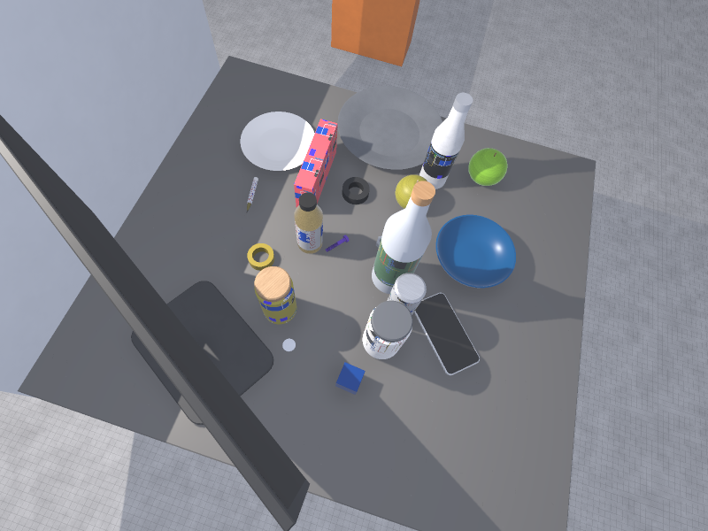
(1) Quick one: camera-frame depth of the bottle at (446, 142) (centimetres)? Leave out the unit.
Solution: 79.6
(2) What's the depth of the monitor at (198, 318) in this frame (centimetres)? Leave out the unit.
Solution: 76.4
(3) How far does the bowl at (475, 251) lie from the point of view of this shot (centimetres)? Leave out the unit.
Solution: 86.7
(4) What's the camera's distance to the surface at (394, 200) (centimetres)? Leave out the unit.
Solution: 90.9
